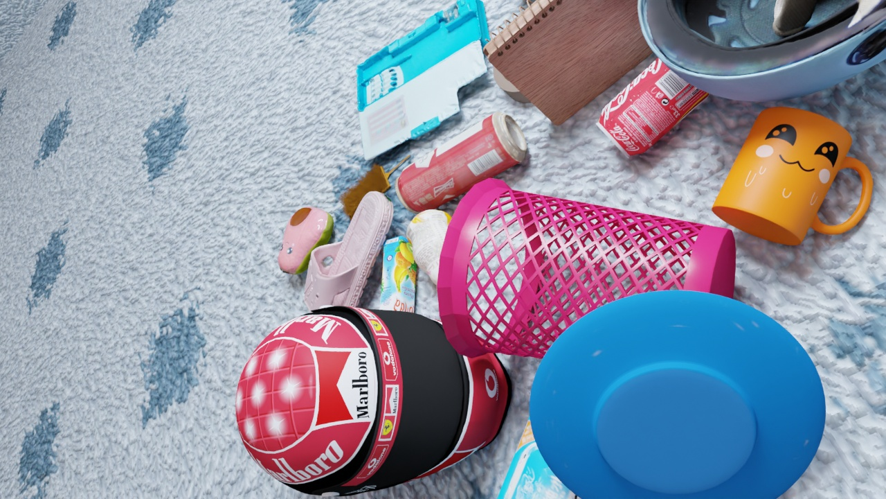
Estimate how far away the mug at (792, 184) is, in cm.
55.2
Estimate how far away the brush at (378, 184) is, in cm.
92.4
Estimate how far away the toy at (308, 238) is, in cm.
95.4
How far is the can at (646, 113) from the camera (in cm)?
66.0
